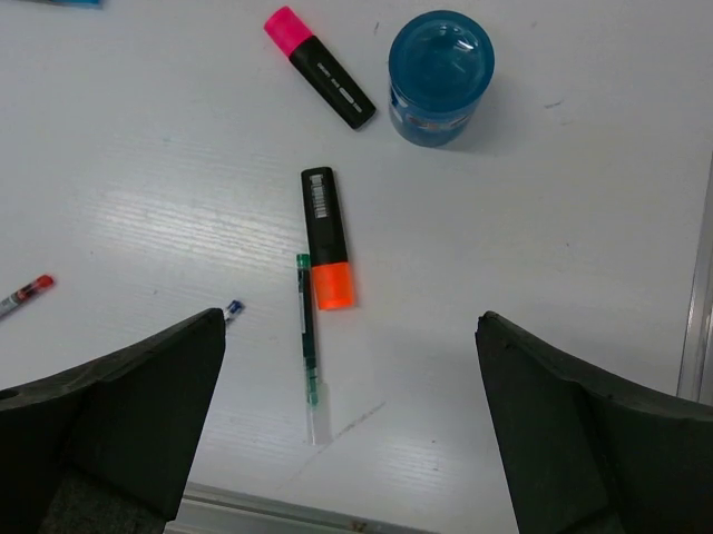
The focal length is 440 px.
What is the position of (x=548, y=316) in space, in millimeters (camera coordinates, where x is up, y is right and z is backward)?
(-39, 135, -323)

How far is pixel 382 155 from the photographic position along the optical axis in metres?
0.332

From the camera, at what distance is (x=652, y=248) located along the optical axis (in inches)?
12.67

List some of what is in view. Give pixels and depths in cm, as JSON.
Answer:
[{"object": "green pen", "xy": [308, 346], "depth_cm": 32.1}, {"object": "pink-capped highlighter", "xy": [319, 67], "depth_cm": 32.2}, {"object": "orange-capped highlighter", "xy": [330, 254], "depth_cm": 31.6}, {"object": "blue cylinder", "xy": [440, 78], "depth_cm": 26.3}]

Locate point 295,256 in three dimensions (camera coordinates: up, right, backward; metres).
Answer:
(0.006, -0.053, -0.332)

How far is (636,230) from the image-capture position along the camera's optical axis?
0.323 meters

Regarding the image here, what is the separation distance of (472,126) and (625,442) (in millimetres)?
301

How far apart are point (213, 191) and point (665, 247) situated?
1.127 feet

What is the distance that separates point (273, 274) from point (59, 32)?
0.858 feet

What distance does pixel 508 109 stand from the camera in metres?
0.330

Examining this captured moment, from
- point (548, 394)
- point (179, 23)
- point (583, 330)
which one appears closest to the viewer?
point (548, 394)

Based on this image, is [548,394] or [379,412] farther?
[379,412]

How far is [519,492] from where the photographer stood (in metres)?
0.108

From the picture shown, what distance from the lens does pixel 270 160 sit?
0.336 m

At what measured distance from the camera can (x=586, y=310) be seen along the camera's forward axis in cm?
32.2

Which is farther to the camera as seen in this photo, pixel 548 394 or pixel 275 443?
pixel 275 443

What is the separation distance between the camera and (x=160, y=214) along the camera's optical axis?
33.7 cm

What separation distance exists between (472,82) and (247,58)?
0.183 metres
